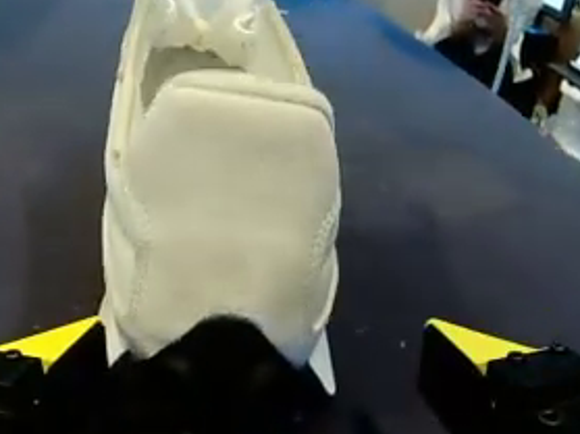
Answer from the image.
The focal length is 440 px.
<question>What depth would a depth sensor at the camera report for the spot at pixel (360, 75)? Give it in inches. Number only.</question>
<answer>16.6</answer>
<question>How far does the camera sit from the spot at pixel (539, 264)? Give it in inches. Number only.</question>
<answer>9.5</answer>
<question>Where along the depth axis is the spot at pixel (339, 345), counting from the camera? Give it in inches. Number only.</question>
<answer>7.3</answer>
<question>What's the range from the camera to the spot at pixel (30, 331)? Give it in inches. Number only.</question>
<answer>6.3</answer>
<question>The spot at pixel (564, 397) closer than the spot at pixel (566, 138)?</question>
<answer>Yep</answer>
